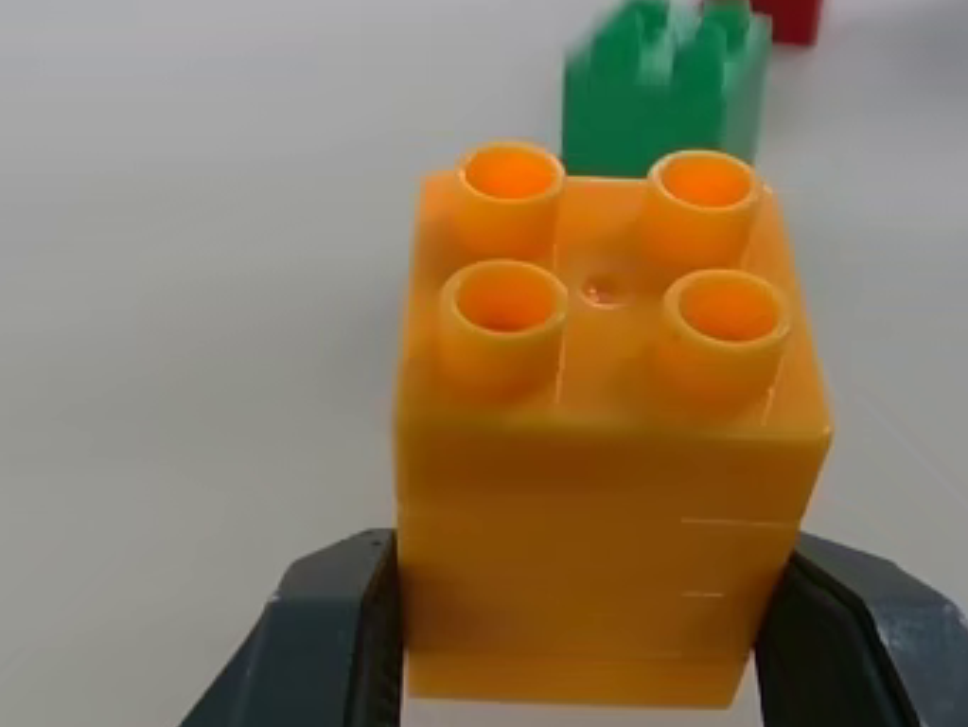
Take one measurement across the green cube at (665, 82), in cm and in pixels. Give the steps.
Physical size ≈ 4.0 cm
Opposite edges: (566, 82), (762, 82)
Size in the image = 762 − 566 = 196 px
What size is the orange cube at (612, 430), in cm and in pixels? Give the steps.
Physical size ≈ 4.8 cm
Opposite edges: (604, 703), (620, 181)
Size in the image = √((620 − 604)² + (703 − 181)²) = 522 px
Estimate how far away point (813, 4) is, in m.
0.274
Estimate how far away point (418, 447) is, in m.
0.087
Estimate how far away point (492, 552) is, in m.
0.093
